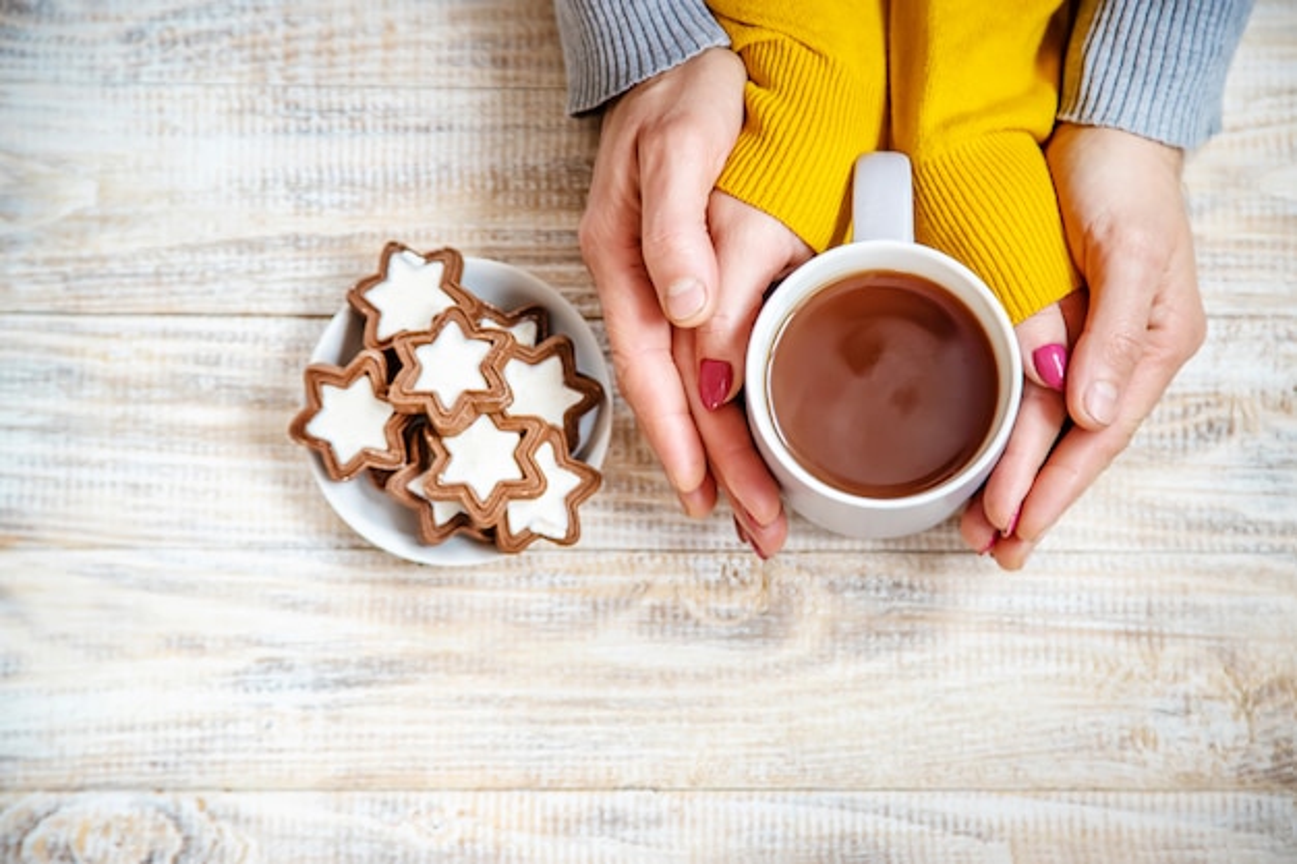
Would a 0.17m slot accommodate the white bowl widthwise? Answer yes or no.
Yes.

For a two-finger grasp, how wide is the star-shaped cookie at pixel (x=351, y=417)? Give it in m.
Approximately 0.036m.

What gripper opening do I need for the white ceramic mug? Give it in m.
Looks like 0.082m.

